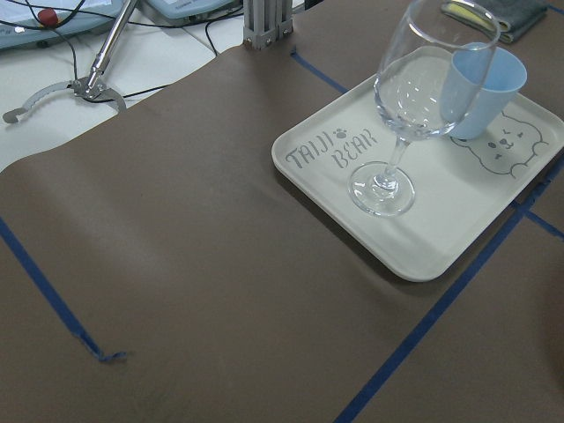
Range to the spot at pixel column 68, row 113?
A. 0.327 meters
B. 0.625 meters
B
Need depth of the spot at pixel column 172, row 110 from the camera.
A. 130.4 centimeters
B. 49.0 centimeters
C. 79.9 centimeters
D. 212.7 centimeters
B
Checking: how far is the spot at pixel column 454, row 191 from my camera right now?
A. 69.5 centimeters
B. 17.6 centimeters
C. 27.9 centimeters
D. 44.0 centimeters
D
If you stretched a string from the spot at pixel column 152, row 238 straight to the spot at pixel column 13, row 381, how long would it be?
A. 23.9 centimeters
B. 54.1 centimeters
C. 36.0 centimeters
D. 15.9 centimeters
D
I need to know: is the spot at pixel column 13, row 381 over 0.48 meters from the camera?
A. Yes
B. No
B
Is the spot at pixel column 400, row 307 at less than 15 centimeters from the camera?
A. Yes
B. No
B
